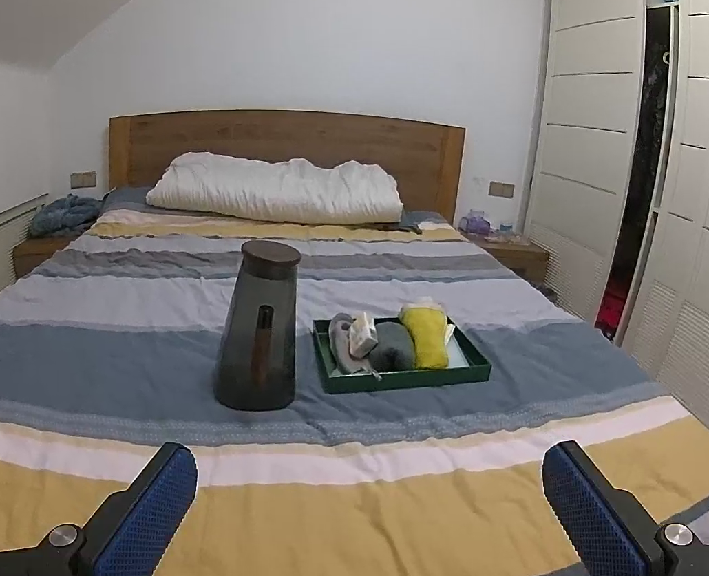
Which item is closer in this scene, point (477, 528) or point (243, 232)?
point (477, 528)

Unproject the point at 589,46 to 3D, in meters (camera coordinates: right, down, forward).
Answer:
(1.227, -1.324, 1.756)

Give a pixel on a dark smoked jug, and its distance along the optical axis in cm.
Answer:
(259, 328), 69.7 cm

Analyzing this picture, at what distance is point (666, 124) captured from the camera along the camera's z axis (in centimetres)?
137.5

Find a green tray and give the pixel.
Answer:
(398,381)

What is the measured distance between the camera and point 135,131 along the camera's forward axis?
198.7cm

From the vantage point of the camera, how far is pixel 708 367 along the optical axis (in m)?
1.12

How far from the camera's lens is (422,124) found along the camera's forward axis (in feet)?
6.94

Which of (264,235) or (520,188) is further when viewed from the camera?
(520,188)

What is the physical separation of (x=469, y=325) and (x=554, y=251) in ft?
4.96

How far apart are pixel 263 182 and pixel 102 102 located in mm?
1181

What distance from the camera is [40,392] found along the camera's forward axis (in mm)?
586

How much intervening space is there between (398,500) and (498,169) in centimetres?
219.0

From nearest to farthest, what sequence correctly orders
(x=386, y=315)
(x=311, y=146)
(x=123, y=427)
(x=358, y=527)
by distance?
(x=358, y=527) → (x=123, y=427) → (x=386, y=315) → (x=311, y=146)

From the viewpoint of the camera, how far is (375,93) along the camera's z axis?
2.11 m

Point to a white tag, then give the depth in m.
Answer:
(355, 335), 0.807 m

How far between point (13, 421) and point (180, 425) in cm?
30.8

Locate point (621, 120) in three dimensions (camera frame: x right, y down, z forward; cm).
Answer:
(123.2, -81.7, 160.0)

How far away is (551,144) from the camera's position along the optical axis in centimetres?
220.1

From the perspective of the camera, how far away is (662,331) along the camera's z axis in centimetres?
140.2

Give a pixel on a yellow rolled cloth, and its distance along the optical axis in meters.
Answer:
(424,335), 0.827 meters
